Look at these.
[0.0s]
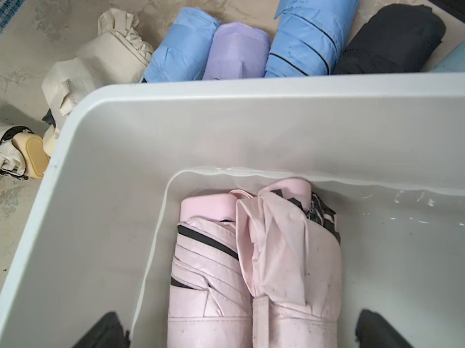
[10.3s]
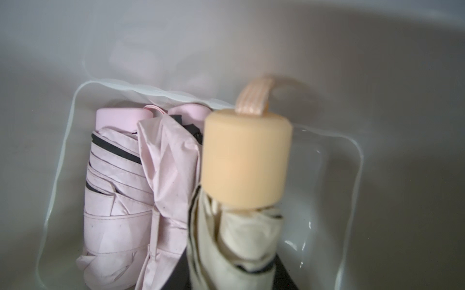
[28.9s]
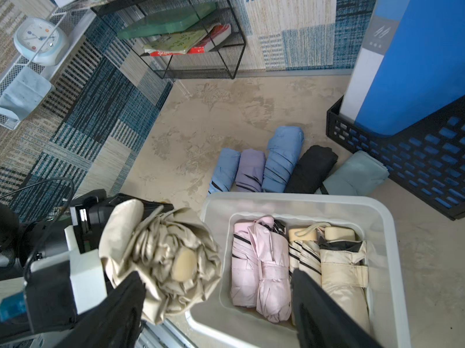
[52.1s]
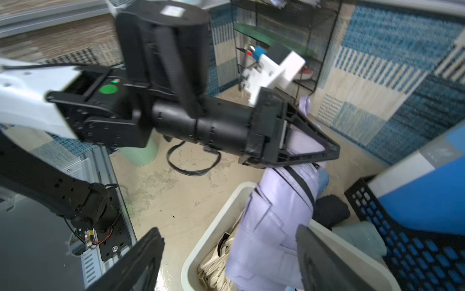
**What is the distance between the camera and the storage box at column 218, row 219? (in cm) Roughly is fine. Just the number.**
32

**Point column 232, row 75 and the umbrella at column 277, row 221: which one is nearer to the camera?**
umbrella at column 277, row 221

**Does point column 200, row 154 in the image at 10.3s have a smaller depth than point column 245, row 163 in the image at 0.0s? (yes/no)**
Yes

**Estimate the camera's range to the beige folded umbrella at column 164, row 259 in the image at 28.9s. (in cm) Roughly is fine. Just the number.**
14

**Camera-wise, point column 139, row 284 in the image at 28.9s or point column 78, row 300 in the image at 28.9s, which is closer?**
point column 139, row 284 in the image at 28.9s

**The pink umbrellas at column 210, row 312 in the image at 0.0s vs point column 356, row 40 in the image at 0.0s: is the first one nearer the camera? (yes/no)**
Yes

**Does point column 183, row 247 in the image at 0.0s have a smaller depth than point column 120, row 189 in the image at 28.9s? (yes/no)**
Yes

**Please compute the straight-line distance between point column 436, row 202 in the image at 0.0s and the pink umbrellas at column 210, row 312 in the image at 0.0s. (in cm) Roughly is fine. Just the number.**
19

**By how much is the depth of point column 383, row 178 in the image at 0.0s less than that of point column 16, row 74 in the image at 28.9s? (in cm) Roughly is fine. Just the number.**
19

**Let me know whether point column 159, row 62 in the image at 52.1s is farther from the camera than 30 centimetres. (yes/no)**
No

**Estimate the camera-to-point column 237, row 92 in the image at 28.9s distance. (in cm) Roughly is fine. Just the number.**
67

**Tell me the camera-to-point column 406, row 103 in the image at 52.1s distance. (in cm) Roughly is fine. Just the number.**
45

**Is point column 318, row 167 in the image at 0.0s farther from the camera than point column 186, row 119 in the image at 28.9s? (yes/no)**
No

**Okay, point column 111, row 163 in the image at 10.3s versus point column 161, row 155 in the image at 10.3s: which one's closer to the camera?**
point column 161, row 155 in the image at 10.3s

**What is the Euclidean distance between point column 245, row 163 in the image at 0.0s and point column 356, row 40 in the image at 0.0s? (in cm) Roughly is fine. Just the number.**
16

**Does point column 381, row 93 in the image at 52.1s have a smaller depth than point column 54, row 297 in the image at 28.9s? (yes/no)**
No

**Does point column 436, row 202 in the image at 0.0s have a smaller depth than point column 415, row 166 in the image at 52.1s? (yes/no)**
Yes

